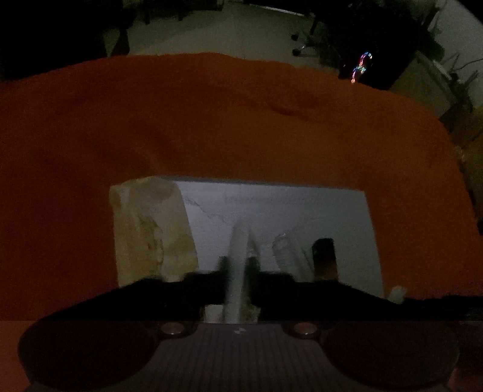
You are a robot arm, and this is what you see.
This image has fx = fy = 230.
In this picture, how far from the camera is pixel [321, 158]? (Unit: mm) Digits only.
394
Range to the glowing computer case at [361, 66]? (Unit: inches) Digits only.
37.3
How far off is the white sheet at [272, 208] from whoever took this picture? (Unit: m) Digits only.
0.307
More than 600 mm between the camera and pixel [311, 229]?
No.
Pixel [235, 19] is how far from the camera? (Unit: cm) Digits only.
152.1
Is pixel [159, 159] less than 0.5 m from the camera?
Yes.
